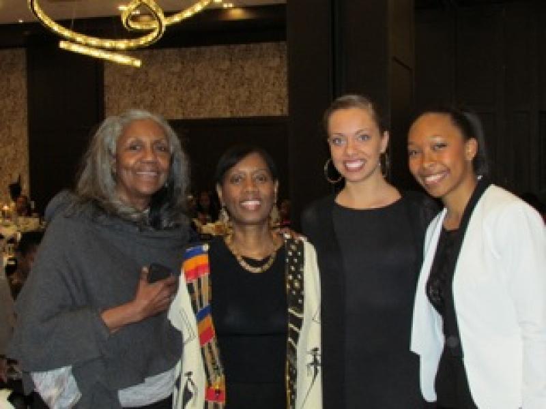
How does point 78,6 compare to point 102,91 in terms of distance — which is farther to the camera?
point 102,91

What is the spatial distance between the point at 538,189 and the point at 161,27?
6005mm

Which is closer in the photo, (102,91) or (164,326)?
(164,326)

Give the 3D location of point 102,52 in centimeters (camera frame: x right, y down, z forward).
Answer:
(-242, -216, 987)

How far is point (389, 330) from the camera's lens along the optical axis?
238 centimetres

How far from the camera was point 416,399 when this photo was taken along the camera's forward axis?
2377 millimetres

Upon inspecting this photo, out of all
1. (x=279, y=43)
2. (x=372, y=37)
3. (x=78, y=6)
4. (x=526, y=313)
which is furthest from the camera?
(x=279, y=43)

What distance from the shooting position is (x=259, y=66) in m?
13.2

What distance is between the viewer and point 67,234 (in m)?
2.12

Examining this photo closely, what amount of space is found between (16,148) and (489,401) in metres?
13.2

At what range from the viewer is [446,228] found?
236cm

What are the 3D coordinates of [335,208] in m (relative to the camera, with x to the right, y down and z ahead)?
(0.23, 0.02, 2.54)

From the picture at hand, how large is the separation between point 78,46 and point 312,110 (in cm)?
549

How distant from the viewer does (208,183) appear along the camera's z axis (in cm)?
1309

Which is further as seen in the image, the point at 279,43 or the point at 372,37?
the point at 279,43

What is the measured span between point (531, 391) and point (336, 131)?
1059 mm

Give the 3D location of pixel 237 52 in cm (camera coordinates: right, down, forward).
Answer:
(-67, -291, 1327)

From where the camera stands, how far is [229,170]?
7.88 ft

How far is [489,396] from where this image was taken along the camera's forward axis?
213 cm

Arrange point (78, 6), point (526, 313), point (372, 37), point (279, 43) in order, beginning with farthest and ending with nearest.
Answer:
point (279, 43) → point (78, 6) → point (372, 37) → point (526, 313)

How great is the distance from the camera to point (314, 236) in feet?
8.27

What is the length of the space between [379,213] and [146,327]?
90cm

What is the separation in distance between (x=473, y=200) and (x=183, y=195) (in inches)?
40.3
